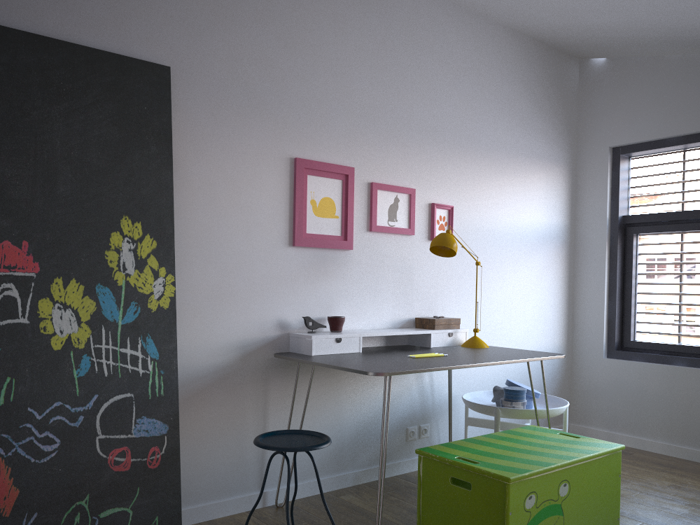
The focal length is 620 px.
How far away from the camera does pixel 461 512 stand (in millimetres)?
2339

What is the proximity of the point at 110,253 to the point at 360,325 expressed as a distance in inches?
55.9

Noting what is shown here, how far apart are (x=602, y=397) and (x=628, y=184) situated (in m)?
1.57

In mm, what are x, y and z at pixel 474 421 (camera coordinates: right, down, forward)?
(737, 938, 3605)

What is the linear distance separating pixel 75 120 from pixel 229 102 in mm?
720

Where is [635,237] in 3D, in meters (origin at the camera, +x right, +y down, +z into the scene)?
(2.07, -0.18, 4.49)

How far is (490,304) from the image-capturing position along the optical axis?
13.3 ft

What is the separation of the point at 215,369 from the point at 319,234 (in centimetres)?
87

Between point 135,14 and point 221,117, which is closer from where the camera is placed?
point 135,14

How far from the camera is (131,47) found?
8.65 feet

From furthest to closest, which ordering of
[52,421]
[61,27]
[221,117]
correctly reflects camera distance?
[221,117] > [61,27] > [52,421]

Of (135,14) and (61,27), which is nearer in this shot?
(61,27)

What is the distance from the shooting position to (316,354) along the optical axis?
9.66 feet

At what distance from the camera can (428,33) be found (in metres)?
3.74

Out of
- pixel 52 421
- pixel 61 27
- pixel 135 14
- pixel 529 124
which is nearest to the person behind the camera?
pixel 52 421

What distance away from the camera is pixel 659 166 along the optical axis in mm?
4396

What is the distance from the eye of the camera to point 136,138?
2.57 meters

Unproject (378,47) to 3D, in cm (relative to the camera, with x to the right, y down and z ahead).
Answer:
(16, -118, 349)

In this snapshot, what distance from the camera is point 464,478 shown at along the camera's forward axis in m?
2.34

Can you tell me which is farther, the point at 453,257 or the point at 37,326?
the point at 453,257

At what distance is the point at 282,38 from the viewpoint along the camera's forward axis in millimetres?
3101

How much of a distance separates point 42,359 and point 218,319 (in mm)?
797

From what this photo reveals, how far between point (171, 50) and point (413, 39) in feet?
4.94
